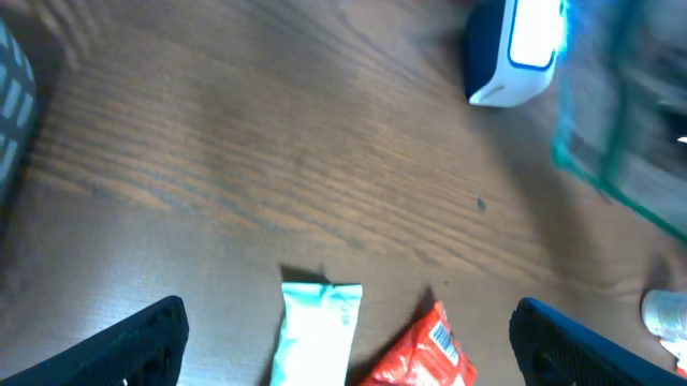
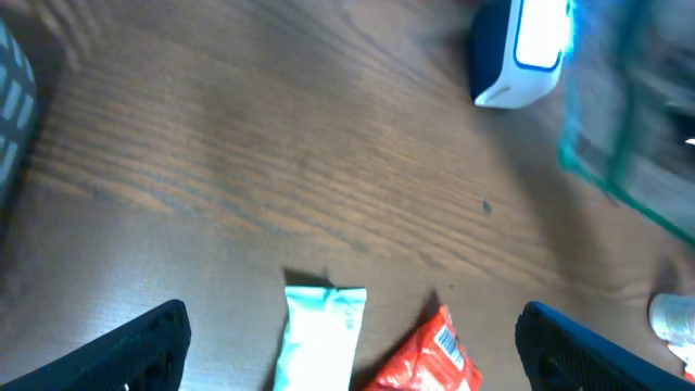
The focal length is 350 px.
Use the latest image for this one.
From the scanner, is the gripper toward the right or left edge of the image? left
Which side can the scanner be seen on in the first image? right
